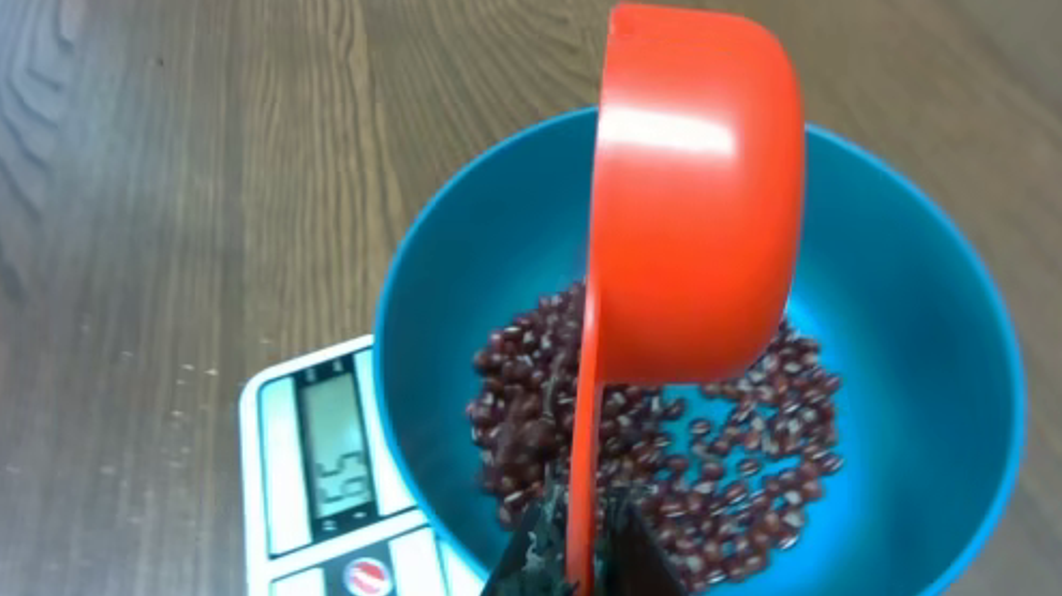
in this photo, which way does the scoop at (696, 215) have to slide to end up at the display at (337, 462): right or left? Left
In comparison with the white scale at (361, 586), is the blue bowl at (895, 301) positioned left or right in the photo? Right
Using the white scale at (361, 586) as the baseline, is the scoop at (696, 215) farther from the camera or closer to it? Closer
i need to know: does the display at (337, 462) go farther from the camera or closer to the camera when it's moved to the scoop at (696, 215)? Closer
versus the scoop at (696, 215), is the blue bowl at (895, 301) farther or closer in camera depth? Farther
